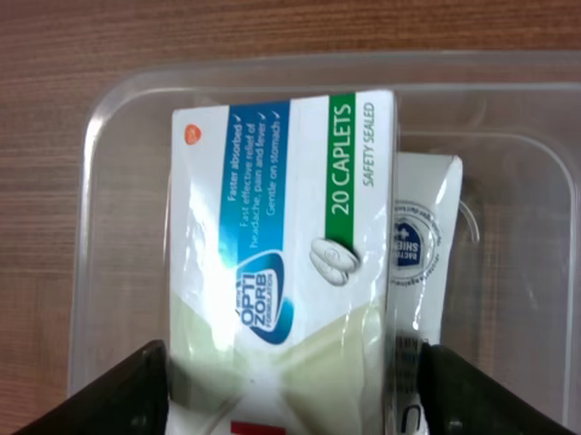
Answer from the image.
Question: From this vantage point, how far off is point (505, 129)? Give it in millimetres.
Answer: About 169 millimetres

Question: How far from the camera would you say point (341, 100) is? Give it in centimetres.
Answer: About 8.4 centimetres

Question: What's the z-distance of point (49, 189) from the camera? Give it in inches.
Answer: About 8.9 inches

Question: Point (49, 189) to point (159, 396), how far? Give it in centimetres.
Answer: About 18.4 centimetres

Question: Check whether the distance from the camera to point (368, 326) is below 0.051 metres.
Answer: Nope

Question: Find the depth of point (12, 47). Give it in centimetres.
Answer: About 23.3 centimetres

